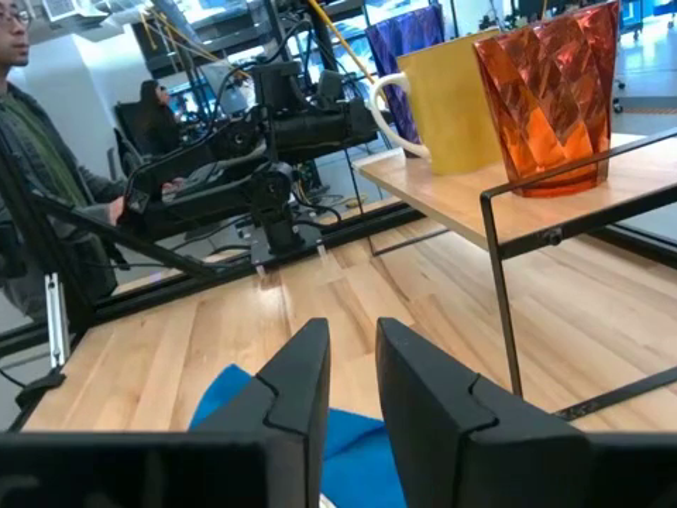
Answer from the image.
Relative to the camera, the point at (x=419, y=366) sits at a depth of 0.08m.
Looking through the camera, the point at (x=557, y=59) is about 0.30m away.
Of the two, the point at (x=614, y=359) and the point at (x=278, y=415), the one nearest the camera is the point at (x=278, y=415).
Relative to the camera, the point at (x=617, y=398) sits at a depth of 0.33m.
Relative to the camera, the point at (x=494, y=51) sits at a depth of 0.31m.
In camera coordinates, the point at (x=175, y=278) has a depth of 0.78m.
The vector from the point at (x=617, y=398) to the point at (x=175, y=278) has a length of 0.66m.
